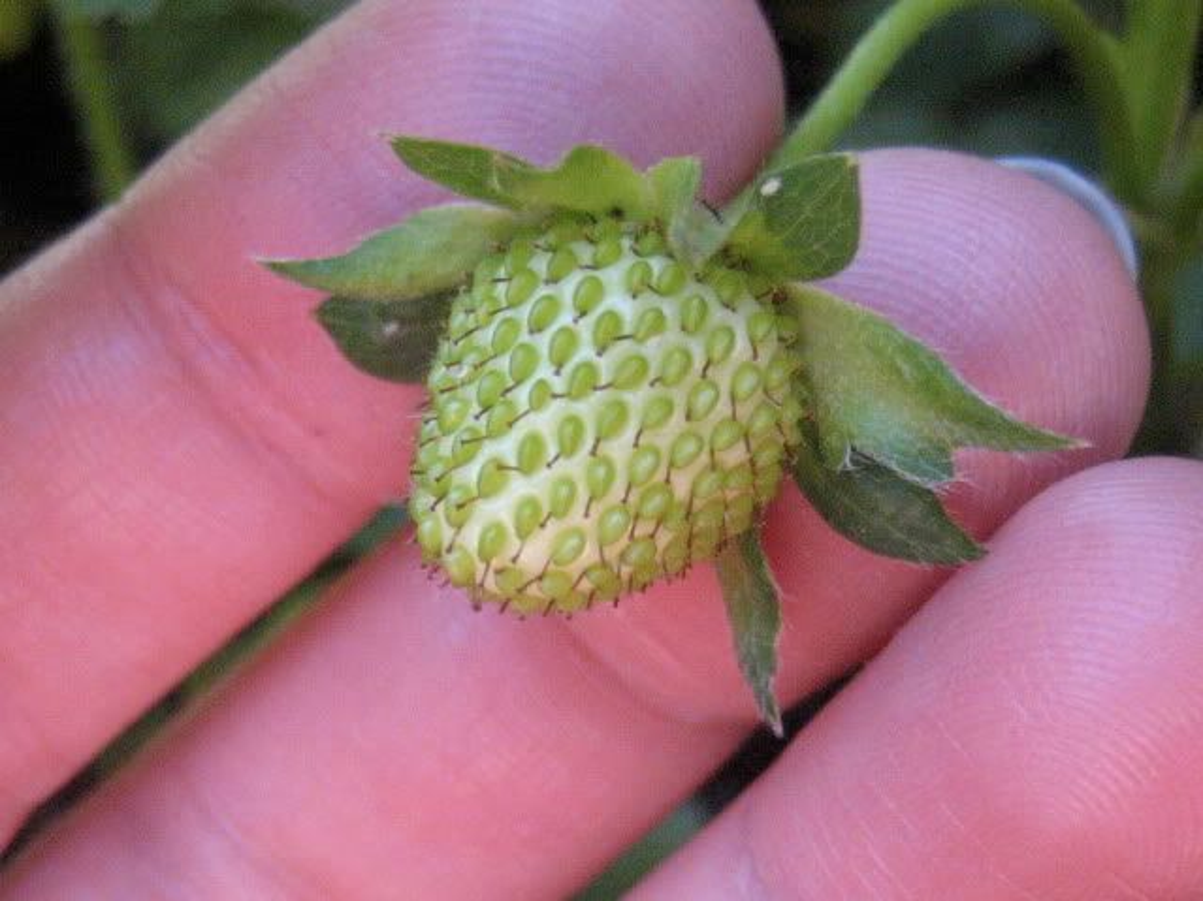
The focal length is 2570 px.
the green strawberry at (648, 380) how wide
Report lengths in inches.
It measures about 0.9 in.
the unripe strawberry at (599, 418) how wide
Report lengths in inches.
It measures about 0.7 in.
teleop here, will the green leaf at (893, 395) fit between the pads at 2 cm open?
Yes.
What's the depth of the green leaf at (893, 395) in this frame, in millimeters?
Maybe 131 mm.
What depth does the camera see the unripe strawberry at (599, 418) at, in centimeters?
Approximately 13.1 cm.
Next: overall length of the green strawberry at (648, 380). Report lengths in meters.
I'd say 0.043 m.
